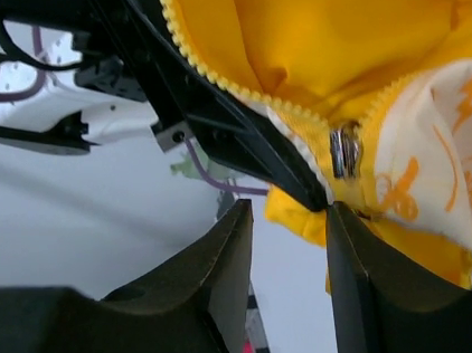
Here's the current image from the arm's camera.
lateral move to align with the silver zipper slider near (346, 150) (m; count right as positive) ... 0.018
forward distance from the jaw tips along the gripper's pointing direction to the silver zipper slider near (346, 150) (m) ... 0.009
